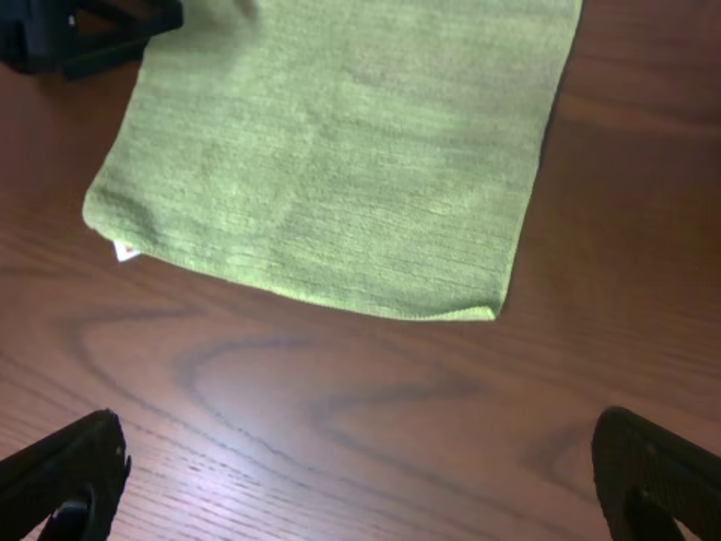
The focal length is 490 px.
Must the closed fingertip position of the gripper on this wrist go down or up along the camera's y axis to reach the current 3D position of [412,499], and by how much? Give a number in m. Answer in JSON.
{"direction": "down", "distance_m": 0.106}

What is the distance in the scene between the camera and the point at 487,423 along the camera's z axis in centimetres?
30.0

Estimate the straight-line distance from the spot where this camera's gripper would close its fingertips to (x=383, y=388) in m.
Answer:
0.221

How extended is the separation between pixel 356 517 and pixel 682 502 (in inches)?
10.40

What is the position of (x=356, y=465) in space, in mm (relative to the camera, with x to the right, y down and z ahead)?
(-2, 122, 307)

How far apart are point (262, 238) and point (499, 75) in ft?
0.641

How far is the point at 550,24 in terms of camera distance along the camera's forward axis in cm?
33.0

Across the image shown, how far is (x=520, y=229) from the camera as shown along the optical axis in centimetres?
31.3

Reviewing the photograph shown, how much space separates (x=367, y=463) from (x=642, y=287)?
0.659ft

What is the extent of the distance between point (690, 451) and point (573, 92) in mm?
302

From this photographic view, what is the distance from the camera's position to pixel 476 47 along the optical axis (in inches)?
13.20

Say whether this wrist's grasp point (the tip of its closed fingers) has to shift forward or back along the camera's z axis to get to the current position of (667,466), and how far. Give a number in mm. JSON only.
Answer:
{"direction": "back", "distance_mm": 21}

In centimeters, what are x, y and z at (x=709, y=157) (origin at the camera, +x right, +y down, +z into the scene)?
(21.8, -7.1, 30.4)

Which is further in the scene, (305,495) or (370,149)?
(370,149)

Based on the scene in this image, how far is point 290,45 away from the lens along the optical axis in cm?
35.6

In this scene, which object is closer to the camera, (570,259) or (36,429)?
(570,259)

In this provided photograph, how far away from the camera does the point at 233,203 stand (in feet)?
1.127

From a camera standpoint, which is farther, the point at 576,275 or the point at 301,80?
the point at 301,80

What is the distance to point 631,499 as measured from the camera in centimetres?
8.4

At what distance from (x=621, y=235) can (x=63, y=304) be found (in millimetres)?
386

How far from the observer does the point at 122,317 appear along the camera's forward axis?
34.4cm

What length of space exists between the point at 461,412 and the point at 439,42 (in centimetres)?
25.0

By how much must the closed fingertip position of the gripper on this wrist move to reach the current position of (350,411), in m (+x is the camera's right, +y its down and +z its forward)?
(-0.004, 0.055, 0.217)

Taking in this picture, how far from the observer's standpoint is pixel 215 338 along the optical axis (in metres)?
0.332

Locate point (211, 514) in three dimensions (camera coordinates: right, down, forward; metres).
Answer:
(-0.098, 0.159, 0.316)
